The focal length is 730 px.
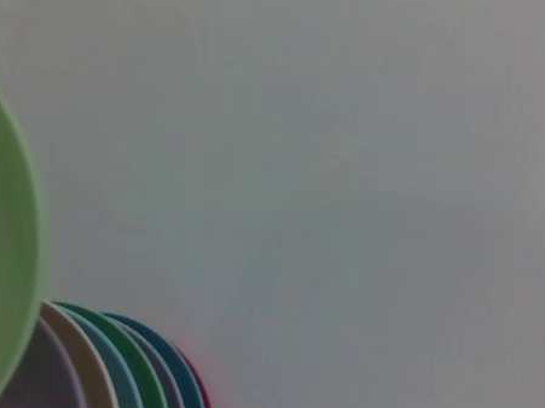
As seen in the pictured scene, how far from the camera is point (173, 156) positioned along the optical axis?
24.35 inches

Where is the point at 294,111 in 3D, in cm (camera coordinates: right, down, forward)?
(1.8, -7.6, 60.0)

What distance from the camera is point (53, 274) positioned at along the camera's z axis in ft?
2.030

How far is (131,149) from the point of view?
2.068 ft

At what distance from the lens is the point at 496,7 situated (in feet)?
1.890

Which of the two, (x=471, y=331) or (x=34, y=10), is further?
(x=34, y=10)

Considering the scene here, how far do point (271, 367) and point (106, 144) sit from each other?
242 millimetres

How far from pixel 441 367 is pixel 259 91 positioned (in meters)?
0.264

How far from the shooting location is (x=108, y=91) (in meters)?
0.650

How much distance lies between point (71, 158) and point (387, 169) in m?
0.276

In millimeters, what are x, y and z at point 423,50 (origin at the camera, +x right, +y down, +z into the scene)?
(121, -123, 584)

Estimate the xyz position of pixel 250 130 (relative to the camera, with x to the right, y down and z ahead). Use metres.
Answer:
(-0.018, -0.061, 0.606)

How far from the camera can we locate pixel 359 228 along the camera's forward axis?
56.5 centimetres

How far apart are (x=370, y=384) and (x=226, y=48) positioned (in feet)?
0.993

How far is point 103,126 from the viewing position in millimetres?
643

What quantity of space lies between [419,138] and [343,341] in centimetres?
16.7

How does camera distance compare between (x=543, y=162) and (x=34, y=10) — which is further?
(x=34, y=10)

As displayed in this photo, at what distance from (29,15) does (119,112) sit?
143mm

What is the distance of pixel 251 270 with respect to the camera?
0.577 metres

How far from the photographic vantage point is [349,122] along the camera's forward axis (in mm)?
586
